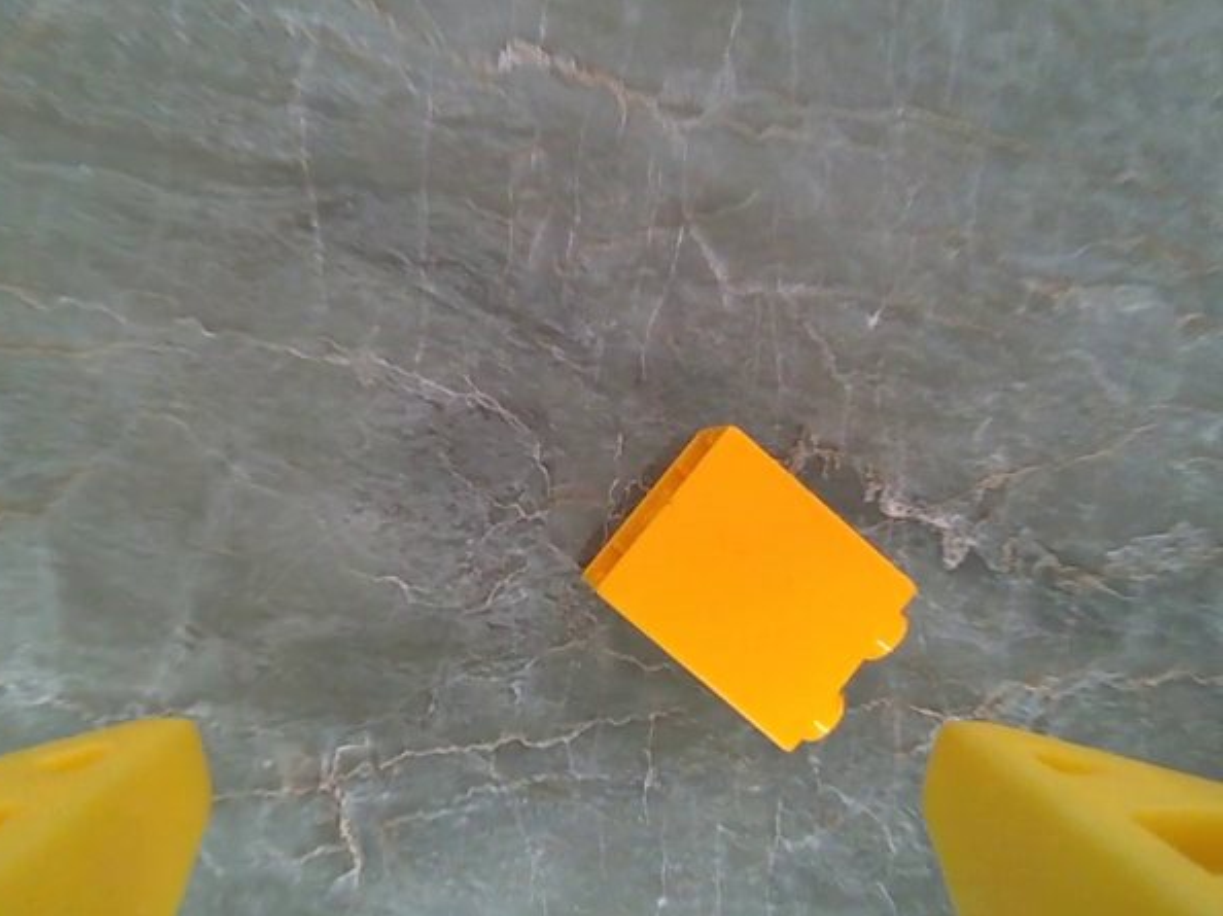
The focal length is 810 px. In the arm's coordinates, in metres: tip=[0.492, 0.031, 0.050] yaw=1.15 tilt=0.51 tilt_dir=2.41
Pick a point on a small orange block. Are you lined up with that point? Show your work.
Small orange block: pixel (754, 581)
Spot straight below the gripper: (529, 683)
Error right in the picture ≈ 0.032 m
Error up in the picture ≈ 0.017 m
Picture right, in the arm's axes = (cos(yaw), sin(yaw)) = (cos(1.15), sin(1.15)) = (0.408, 0.913)
Picture up, in the arm's axes = (-sin(yaw), cos(yaw)) = (-0.913, 0.408)
Move = error right * picture right + error up * picture up = 0.032 * (0.408, 0.913) + 0.017 * (-0.913, 0.408) = (-0.002, 0.036) m
Goal = tip + move = (0.492, 0.031) + (-0.002, 0.036) = (0.490, 0.067) m
Length of the move = sqrt((-0.002)^2 + 0.036^2) = 0.036 m
Lined up (within 0.02 m)? 0.036 >= 0.02, so no
